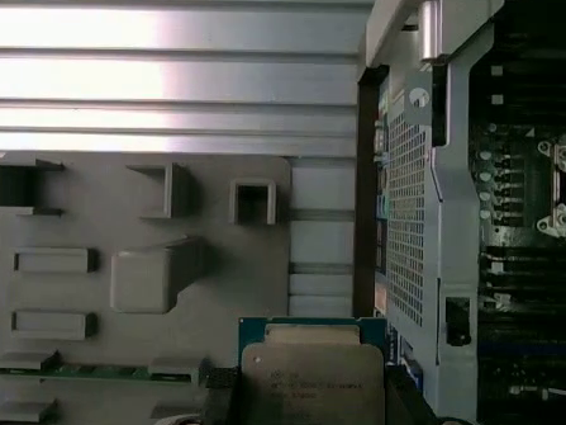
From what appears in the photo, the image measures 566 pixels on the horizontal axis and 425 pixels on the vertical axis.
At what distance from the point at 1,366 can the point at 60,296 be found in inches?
2.30

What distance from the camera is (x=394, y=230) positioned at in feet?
1.00

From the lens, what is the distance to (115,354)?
1.227 ft

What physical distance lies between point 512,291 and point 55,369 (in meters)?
0.33

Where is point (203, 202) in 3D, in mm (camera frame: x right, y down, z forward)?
(-59, -8, 375)

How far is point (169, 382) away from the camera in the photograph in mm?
351

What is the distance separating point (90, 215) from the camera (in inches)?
14.75

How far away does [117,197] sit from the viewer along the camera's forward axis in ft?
1.23

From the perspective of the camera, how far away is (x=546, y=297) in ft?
1.17

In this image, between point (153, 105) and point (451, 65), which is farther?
point (153, 105)

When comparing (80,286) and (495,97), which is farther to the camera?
(80,286)

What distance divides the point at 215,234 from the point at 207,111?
94 mm

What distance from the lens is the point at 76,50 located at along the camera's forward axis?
0.38 metres

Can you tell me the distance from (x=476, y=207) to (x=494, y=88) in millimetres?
176

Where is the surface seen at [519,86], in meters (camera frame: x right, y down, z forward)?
(0.169, -0.089, 0.354)

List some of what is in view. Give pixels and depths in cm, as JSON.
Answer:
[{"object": "grey tray", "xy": [131, 286], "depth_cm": 23.4}, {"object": "cpu", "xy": [312, 406], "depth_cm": 15.2}]

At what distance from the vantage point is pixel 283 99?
380 millimetres

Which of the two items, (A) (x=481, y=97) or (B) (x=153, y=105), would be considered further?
(B) (x=153, y=105)
